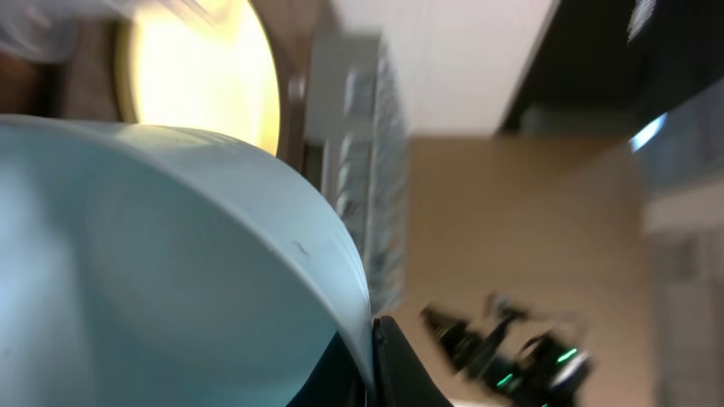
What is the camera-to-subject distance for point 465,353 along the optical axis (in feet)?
1.592

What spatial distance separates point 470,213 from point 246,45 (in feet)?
3.003

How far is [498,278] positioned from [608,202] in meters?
0.388

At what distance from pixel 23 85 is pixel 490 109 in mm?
995

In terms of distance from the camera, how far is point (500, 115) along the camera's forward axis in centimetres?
104.7

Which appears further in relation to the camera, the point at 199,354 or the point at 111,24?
the point at 111,24

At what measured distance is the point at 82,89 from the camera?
19.1 centimetres

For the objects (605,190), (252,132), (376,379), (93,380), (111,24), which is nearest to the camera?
(376,379)

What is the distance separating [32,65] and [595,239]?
1218mm

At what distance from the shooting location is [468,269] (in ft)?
3.594

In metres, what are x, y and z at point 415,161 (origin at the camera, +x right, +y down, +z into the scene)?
(0.160, -0.139, 1.173)

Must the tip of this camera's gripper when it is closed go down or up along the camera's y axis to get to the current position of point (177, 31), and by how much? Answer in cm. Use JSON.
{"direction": "up", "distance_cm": 15.5}

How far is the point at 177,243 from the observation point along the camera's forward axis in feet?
0.442

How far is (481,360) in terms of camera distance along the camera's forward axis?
1.623 ft

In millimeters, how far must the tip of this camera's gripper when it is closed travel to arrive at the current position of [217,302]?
73

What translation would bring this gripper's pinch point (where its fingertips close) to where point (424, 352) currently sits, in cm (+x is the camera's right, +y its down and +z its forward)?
(17.6, 40.1, 98.4)

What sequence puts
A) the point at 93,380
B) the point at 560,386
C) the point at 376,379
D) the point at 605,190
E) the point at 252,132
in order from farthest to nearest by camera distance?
1. the point at 605,190
2. the point at 560,386
3. the point at 252,132
4. the point at 93,380
5. the point at 376,379

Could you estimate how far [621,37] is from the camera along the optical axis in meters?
0.810

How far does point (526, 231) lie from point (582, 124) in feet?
1.212

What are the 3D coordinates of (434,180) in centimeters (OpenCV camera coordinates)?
(21.8, -7.6, 115.4)

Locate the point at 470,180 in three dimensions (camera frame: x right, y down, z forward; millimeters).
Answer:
(323, -75, 1135)

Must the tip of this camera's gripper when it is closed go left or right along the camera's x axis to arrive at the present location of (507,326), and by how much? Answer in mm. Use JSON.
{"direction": "right", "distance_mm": 205}

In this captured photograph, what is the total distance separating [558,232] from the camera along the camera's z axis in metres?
1.073

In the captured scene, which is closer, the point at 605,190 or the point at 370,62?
the point at 370,62

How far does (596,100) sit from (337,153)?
3.221 ft

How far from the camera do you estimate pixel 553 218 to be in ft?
3.545

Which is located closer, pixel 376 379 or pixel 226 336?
pixel 376 379
